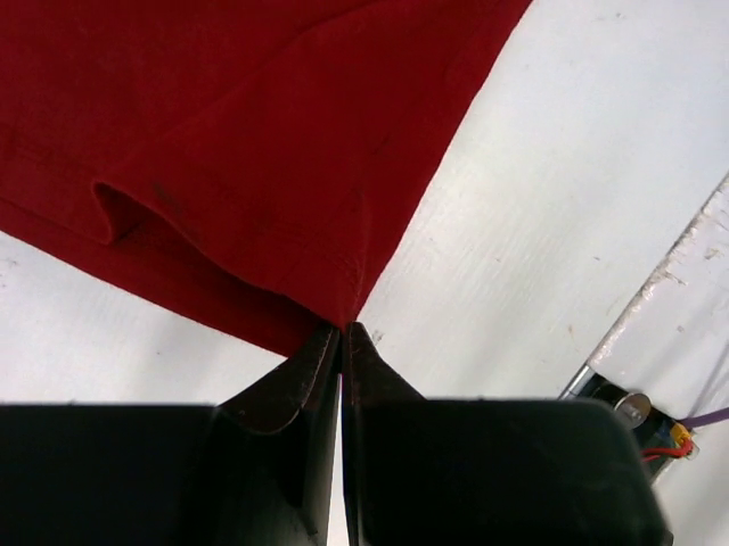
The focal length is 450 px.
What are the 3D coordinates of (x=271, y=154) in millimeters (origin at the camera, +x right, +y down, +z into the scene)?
(-40, -57, 202)

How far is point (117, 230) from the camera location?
194 mm

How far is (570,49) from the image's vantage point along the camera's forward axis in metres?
0.226

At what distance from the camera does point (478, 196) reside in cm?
24.3

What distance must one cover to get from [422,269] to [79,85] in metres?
0.184

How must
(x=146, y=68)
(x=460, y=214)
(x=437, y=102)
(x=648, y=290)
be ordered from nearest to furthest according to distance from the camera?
1. (x=146, y=68)
2. (x=437, y=102)
3. (x=460, y=214)
4. (x=648, y=290)

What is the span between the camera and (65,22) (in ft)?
0.583

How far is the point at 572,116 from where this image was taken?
23.8 centimetres

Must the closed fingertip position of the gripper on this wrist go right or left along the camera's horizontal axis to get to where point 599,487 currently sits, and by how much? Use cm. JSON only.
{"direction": "right", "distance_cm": 2.2}

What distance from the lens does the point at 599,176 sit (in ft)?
0.827

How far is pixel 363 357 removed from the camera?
0.106 meters

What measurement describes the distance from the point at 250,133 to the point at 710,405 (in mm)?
370

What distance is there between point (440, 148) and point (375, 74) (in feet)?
0.164

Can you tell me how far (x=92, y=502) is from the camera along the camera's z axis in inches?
1.18

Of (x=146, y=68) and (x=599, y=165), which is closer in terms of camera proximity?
(x=146, y=68)

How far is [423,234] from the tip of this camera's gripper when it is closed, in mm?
112

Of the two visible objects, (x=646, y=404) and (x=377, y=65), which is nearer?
(x=377, y=65)

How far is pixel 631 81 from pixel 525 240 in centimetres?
10.1

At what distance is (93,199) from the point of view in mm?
190

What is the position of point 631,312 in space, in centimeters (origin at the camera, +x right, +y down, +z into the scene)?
(17.6, 2.1, 28.6)

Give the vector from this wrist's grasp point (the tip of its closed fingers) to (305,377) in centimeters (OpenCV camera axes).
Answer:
(-0.6, 0.4, -5.2)

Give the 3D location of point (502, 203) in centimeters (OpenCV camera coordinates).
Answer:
(8.0, -4.3, 24.7)

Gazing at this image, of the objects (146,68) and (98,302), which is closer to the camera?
(146,68)

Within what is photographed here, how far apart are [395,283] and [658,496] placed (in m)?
0.221

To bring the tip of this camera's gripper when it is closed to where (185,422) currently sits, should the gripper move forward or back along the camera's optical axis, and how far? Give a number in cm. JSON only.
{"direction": "back", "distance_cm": 11.0}

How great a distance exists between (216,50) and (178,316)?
13.2 centimetres

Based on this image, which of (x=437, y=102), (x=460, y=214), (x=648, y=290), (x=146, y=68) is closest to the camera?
(x=146, y=68)
